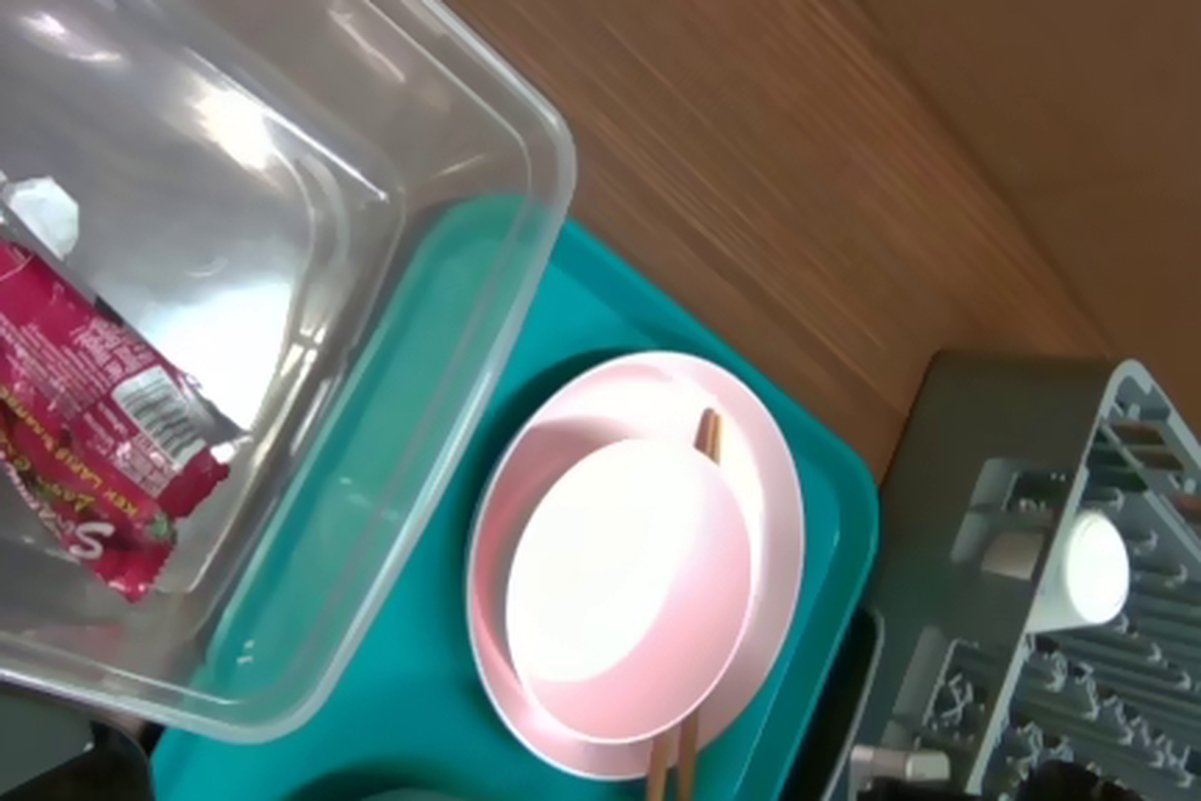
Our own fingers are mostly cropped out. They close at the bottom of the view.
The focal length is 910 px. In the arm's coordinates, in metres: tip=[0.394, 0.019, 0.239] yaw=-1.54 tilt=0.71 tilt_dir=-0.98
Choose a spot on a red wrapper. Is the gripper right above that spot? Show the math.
Red wrapper: pixel (93, 413)
Spot straight below the gripper: (158, 523)
Offset right in the picture ≈ -0.015 m
Offset up in the picture ≈ 0.032 m
Picture right, in the arm's axes = (cos(yaw), sin(yaw)) = (cos(-1.54), sin(-1.54)) = (0.031, -1.000)
Picture up, in the arm's axes = (-sin(yaw), cos(yaw)) = (1.000, 0.031)
Move = offset right · picture right + offset up · picture up = -0.015 · (0.031, -1.000) + 0.032 · (1.000, 0.031) = (0.032, 0.016) m
Target = tip + move = (0.394, 0.019) + (0.032, 0.016) = (0.426, 0.035) m
Distance to move = √(0.032² + 0.016²) = 0.036 m
Lined up (within 0.02 m)? 0.036 ≥ 0.02, so no
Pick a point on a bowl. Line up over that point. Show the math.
Bowl: pixel (629, 565)
Spot straight below the gripper: (158, 523)
Offset right in the picture ≈ 0.195 m
Offset up in the picture ≈ -0.038 m
Picture right, in the arm's axes = (cos(yaw), sin(yaw)) = (cos(-1.54), sin(-1.54)) = (0.031, -1.000)
Picture up, in the arm's axes = (-sin(yaw), cos(yaw)) = (1.000, 0.031)
Move = offset right · picture right + offset up · picture up = 0.195 · (0.031, -1.000) + (-0.038) · (1.000, 0.031) = (-0.032, -0.196) m
Target = tip + move = (0.394, 0.019) + (-0.032, -0.196) = (0.362, -0.177) m
Distance to move = √((-0.032)² + (-0.196)²) = 0.199 m
Already lined up (within 0.02 m)? 0.199 ≥ 0.02, so no
